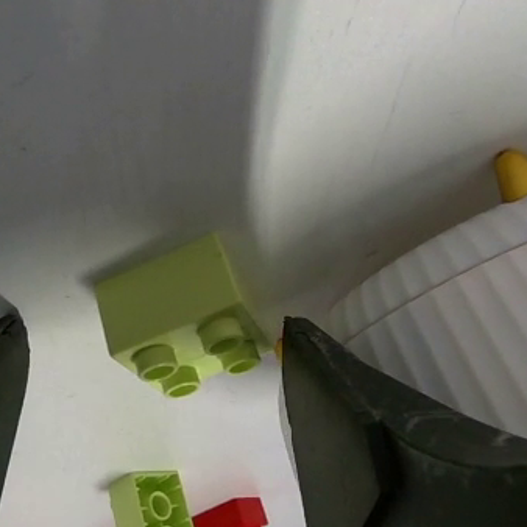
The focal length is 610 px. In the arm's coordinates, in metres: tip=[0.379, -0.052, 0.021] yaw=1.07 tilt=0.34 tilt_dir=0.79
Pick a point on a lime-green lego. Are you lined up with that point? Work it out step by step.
Lime-green lego: pixel (178, 309)
Spot straight below the gripper: (152, 328)
Offset right in the image ≈ 0.005 m
Offset up in the image ≈ 0.020 m
Image right, in the arm's axes = (cos(yaw), sin(yaw)) = (cos(1.07), sin(1.07)) = (0.480, 0.877)
Image up, in the arm's axes = (-sin(yaw), cos(yaw)) = (-0.877, 0.480)
Move = offset right * image right + offset up * image up = 0.005 * (0.480, 0.877) + 0.020 * (-0.877, 0.480) = (-0.015, 0.014) m
Target = tip + move = (0.379, -0.052) + (-0.015, 0.014) = (0.364, -0.038) m
Distance to move = sqrt((-0.015)^2 + 0.014^2) = 0.021 m
Lined up (within 0.02 m)? 0.021 >= 0.02, so no
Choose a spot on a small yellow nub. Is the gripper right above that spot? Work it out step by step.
Small yellow nub: pixel (518, 172)
Spot straight below the gripper: (152, 328)
Offset right in the image ≈ 0.089 m
Offset up in the image ≈ 0.028 m
Image right, in the arm's axes = (cos(yaw), sin(yaw)) = (cos(1.07), sin(1.07)) = (0.480, 0.877)
Image up, in the arm's axes = (-sin(yaw), cos(yaw)) = (-0.877, 0.480)
Move = offset right * image right + offset up * image up = 0.089 * (0.480, 0.877) + 0.028 * (-0.877, 0.480) = (0.018, 0.091) m
Target = tip + move = (0.379, -0.052) + (0.018, 0.091) = (0.397, 0.039) m
Distance to move = sqrt(0.018^2 + 0.091^2) = 0.093 m
Lined up (within 0.02 m)? 0.093 >= 0.02, so no
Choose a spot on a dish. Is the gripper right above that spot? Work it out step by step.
Dish: pixel (513, 301)
Spot straight below the gripper: (152, 328)
Offset right in the image ≈ 0.070 m
Offset up in the image ≈ 0.025 m
Image right, in the arm's axes = (cos(yaw), sin(yaw)) = (cos(1.07), sin(1.07)) = (0.480, 0.877)
Image up, in the arm's axes = (-sin(yaw), cos(yaw)) = (-0.877, 0.480)
Move = offset right * image right + offset up * image up = 0.070 * (0.480, 0.877) + 0.025 * (-0.877, 0.480) = (0.012, 0.073) m
Target = tip + move = (0.379, -0.052) + (0.012, 0.073) = (0.391, 0.021) m
Distance to move = sqrt(0.012^2 + 0.073^2) = 0.074 m
Lined up (within 0.02 m)? 0.074 >= 0.02, so no
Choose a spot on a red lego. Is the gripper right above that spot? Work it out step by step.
Red lego: pixel (226, 521)
Spot straight below the gripper: (152, 328)
Offset right in the image ≈ 0.042 m
Offset up in the image ≈ -0.306 m
Image right, in the arm's axes = (cos(yaw), sin(yaw)) = (cos(1.07), sin(1.07)) = (0.480, 0.877)
Image up, in the arm's axes = (-sin(yaw), cos(yaw)) = (-0.877, 0.480)
Move = offset right * image right + offset up * image up = 0.042 * (0.480, 0.877) + (-0.306) * (-0.877, 0.480) = (0.289, -0.110) m
Target = tip + move = (0.379, -0.052) + (0.289, -0.110) = (0.668, -0.162) m
Distance to move = sqrt(0.289^2 + (-0.110)^2) = 0.309 m
Lined up (within 0.02 m)? 0.309 >= 0.02, so no
